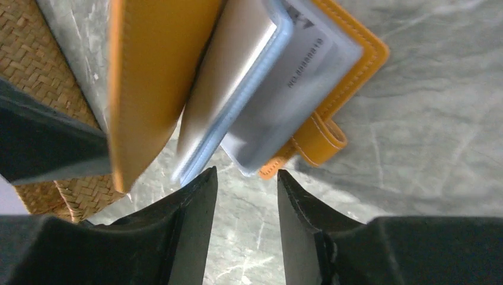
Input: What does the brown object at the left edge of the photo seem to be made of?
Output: Woven wicker or straw-like material
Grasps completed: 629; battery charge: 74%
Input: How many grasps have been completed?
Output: 629 grasps have been completed.
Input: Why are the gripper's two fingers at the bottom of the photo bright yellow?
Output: They aren't yellow; the two fingers at the bottom are black.
Input: does the spot at <35, 65> fall within 13 cm of gripper tips
Output: No
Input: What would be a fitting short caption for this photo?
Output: Gripper above items on a grey surface
Input: Distance the end effector must still advance to come level with the spot at <296, 83>, in cm? Tell me briefly.
Output: 1.3 cm or so.
